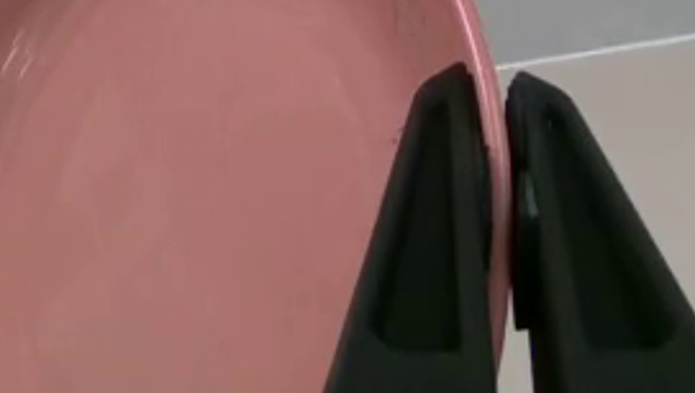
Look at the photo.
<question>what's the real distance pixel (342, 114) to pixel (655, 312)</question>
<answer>Roughly 3.2 inches in a straight line.</answer>
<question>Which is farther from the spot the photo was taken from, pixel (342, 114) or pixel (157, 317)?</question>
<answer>That would be pixel (157, 317).</answer>
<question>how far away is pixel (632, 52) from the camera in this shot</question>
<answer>Pixel (632, 52) sits about 25.7 inches away.</answer>
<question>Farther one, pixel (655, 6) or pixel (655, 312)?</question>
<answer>I'd go with pixel (655, 6).</answer>
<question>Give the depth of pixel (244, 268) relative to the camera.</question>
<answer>Close to 6.4 inches.</answer>
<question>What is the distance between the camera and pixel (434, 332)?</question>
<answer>Its depth is about 3.2 inches.</answer>
